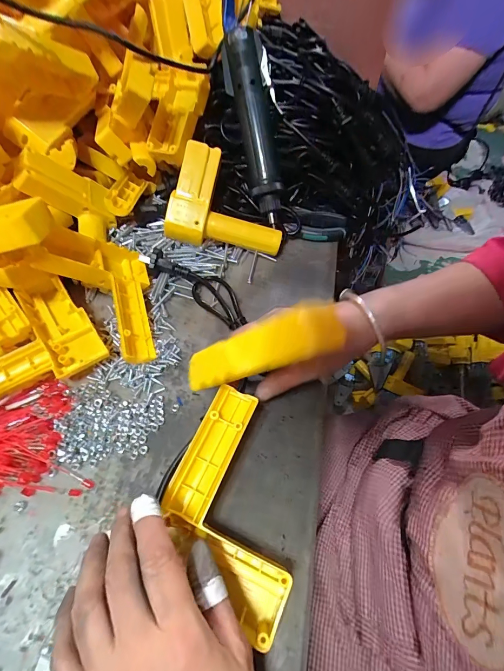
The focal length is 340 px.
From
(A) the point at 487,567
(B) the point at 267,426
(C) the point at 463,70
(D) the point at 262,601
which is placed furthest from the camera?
(C) the point at 463,70

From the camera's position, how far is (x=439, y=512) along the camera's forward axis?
257 mm

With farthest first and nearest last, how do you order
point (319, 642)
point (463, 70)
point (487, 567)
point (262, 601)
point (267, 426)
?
point (463, 70) > point (319, 642) > point (267, 426) > point (262, 601) > point (487, 567)

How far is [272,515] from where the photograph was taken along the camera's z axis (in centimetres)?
26.5

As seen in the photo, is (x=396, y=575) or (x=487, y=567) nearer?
(x=487, y=567)

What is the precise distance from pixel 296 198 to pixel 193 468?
1.348ft

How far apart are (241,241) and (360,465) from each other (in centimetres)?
33.4

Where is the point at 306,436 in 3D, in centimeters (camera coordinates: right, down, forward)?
(5.0, 9.2, 30.5)

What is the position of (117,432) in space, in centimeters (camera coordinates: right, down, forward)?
(-11.8, 8.5, 29.4)

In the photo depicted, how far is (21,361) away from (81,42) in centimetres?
37.5

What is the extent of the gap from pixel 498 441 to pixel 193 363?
0.225 m

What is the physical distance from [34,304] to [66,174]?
160mm

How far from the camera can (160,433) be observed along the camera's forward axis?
300 mm

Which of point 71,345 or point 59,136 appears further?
point 59,136

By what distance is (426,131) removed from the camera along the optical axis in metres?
1.068

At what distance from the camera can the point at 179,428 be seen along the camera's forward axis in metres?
0.304

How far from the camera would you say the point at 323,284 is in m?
0.432

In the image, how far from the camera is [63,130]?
1.288 feet

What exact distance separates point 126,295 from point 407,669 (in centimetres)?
43.4

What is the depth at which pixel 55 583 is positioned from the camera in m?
0.233

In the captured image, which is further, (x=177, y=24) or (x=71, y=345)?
(x=177, y=24)

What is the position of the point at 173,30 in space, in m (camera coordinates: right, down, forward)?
(-0.095, -0.372, 0.409)

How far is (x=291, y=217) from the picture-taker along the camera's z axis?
46.0cm
